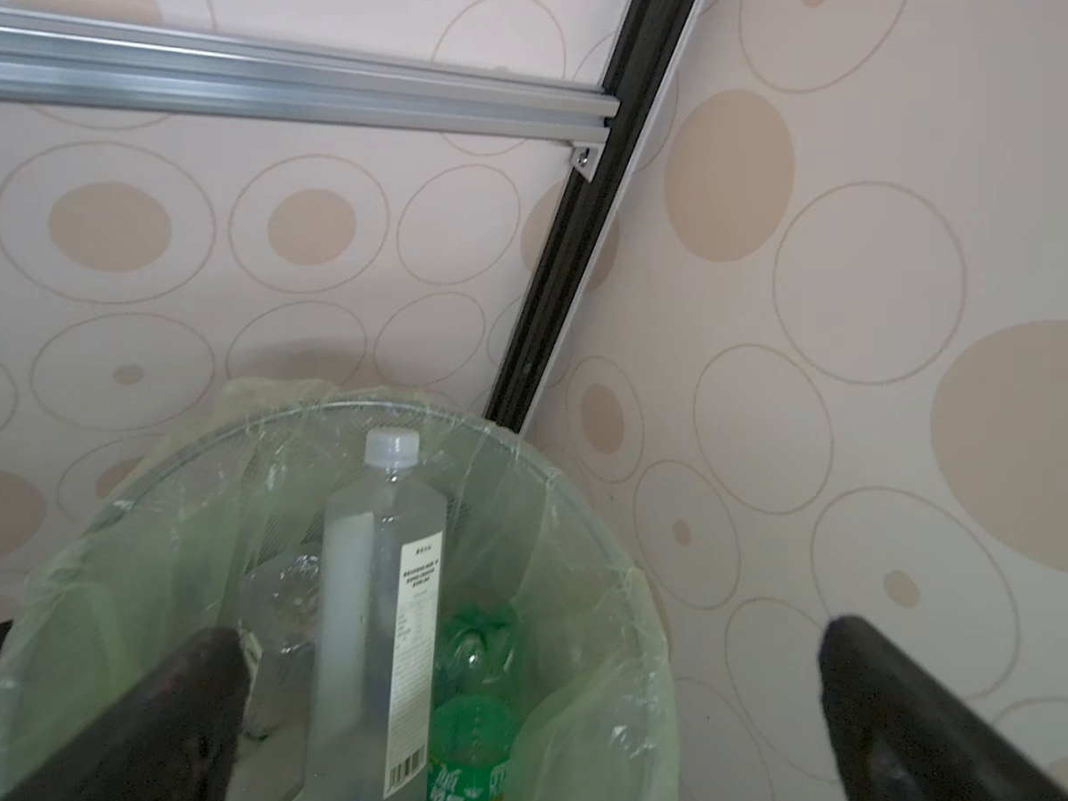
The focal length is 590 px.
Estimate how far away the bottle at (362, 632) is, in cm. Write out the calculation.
Actual size ~ 6.6 cm
Edges: (317, 629), (434, 638)
Size in the image = sqrt((434 - 317)**2 + (638 - 629)**2) = 117 px
Depth = focal length * actual size / size in the image = 590 * 6.6 / 117 = 33.3 cm
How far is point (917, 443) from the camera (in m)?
0.31
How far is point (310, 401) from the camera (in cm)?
33.5
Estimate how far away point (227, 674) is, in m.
0.09
